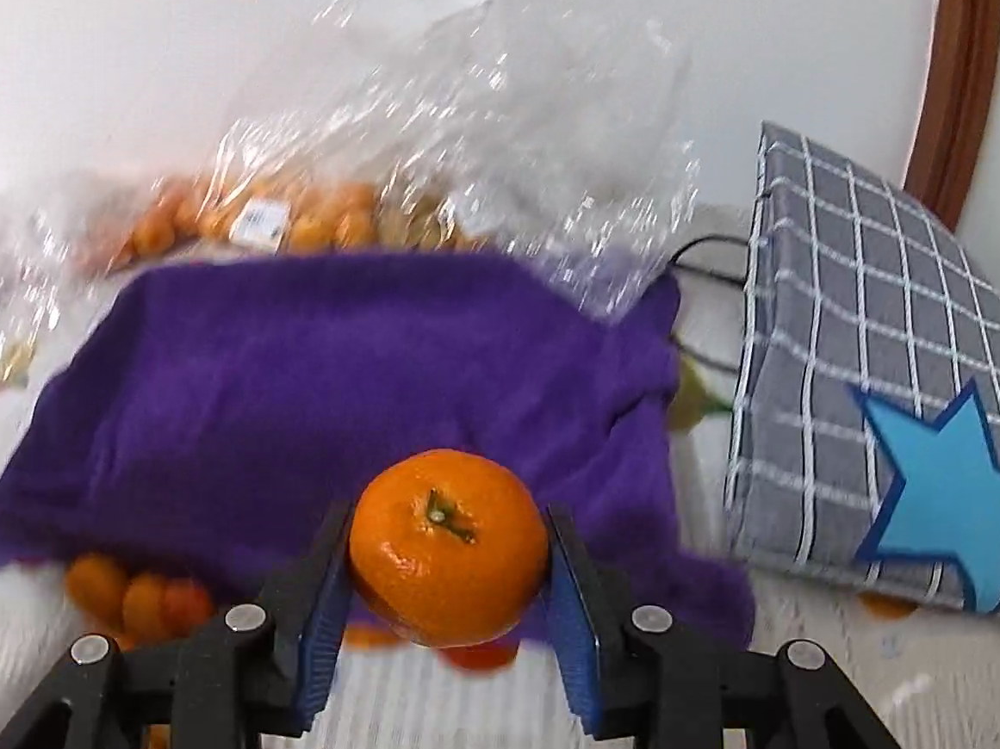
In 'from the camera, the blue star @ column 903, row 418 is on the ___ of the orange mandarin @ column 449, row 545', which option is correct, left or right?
right
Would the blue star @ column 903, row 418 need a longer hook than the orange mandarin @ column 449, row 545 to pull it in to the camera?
yes
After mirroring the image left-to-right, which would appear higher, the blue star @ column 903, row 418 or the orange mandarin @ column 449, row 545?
the blue star
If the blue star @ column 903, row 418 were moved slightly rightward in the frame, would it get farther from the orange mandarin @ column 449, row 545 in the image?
yes
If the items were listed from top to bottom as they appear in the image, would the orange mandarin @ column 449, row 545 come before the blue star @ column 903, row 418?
no
